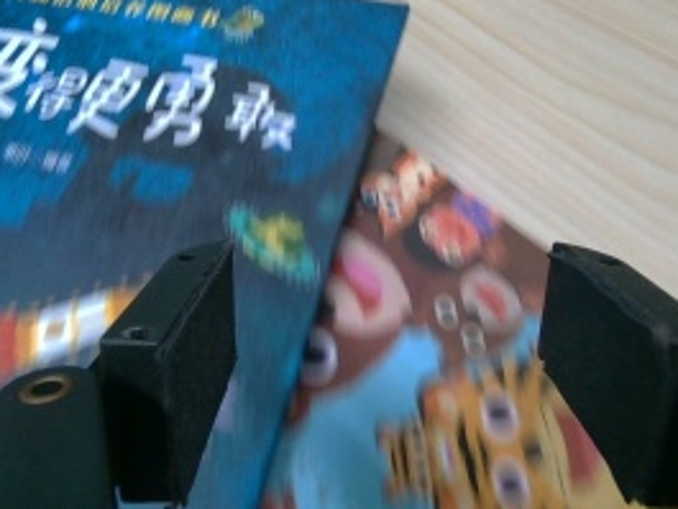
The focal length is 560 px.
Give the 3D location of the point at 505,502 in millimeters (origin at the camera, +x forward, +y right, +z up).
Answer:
(123, 36, -54)

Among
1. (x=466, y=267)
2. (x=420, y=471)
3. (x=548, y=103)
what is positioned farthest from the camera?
(x=548, y=103)

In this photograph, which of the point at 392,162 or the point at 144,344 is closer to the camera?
the point at 144,344

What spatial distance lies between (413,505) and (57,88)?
16.1 centimetres

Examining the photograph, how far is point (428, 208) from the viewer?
0.521 feet

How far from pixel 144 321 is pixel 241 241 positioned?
0.271 ft

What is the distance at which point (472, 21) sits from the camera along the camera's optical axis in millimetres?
243

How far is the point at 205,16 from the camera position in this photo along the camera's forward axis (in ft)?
0.62

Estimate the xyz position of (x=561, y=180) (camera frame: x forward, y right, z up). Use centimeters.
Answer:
(20.1, 8.1, 2.7)

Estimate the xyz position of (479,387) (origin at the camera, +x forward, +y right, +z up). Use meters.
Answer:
(0.135, 0.034, -0.032)

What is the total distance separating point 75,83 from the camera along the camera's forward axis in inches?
6.95

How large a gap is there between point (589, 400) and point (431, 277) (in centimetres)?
6.7

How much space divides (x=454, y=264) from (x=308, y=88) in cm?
7.2

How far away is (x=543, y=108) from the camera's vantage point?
217mm

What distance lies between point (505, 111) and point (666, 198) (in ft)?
0.21

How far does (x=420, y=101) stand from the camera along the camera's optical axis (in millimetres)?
222

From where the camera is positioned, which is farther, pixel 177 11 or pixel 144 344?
pixel 177 11

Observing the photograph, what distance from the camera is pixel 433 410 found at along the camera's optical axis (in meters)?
0.13

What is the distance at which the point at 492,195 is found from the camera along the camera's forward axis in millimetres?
199

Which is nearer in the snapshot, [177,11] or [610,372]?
[610,372]

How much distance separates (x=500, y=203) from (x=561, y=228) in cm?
2.2

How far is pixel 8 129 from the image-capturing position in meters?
0.17

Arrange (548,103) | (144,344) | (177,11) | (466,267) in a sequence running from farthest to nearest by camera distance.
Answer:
(548,103), (177,11), (466,267), (144,344)
